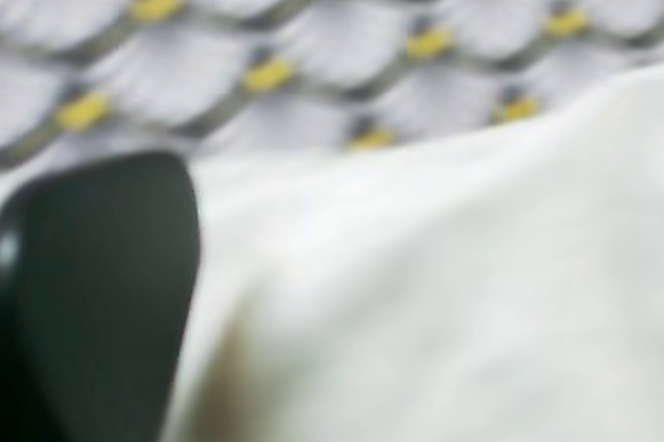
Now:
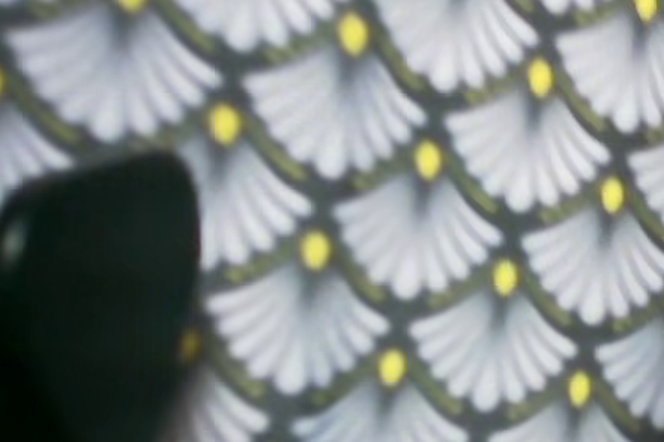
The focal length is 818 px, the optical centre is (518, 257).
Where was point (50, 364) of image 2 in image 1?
on the gripper
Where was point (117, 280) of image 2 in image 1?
on the gripper
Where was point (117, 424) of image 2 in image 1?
on the gripper
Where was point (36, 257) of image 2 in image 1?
on the gripper
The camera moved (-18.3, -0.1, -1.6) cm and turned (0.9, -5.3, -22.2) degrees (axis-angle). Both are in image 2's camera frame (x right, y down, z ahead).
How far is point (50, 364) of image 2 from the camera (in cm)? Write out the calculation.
Match in image 1: it moves with the camera, so can't triangulate
Estimated depth ≈ 7.2 cm
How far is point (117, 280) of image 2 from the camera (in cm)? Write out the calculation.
Match in image 1: it moves with the camera, so can't triangulate
Estimated depth ≈ 8.3 cm
